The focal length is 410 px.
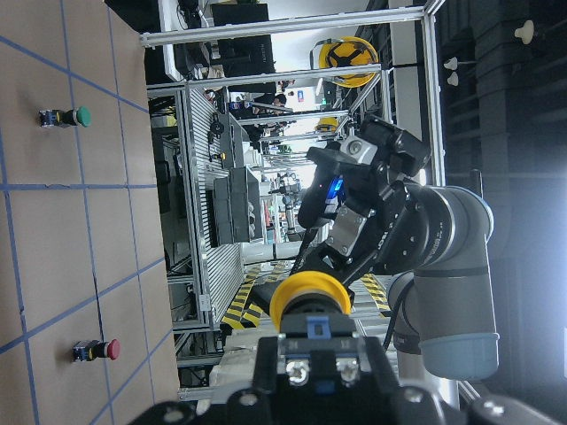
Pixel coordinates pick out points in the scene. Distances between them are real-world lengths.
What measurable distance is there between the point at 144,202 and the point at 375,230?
3.348 ft

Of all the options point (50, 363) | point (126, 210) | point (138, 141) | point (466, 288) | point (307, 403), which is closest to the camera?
point (307, 403)

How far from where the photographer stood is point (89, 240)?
0.88 metres

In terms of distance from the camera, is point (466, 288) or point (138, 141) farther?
point (138, 141)

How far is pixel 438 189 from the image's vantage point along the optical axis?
36.2 centimetres

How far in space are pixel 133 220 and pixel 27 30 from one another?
0.51 m

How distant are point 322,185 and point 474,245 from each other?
164mm

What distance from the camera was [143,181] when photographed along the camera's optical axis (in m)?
1.18

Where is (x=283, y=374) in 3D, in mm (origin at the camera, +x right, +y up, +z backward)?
(-1, -50, -127)

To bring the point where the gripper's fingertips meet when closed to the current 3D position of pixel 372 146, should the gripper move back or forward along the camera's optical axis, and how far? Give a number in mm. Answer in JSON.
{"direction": "forward", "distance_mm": 79}

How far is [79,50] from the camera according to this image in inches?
34.77

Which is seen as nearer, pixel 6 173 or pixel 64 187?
pixel 6 173

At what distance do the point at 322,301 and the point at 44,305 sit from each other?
0.69m

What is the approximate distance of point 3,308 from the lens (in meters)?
0.62

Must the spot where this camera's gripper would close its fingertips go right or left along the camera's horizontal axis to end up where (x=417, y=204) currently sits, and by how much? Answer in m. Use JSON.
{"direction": "right", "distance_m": 0.082}

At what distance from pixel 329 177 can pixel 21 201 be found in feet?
1.89

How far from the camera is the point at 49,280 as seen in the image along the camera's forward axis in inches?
28.96

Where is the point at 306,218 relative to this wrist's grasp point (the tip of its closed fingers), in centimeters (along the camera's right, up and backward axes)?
(0.6, 5.3, -21.3)

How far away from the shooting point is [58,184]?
77.9 cm

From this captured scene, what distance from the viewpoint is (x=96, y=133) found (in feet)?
3.07

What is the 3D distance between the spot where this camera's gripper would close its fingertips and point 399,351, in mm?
419

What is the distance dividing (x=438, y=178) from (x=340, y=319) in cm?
130.8

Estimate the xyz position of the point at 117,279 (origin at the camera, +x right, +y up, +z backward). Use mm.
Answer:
(-407, -162, -980)

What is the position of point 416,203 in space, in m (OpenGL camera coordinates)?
(0.093, 0.006, -0.294)

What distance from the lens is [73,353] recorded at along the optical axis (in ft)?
2.58

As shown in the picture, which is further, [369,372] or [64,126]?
[64,126]

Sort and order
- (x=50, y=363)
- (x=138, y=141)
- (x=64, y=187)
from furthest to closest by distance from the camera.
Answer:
(x=138, y=141) → (x=64, y=187) → (x=50, y=363)
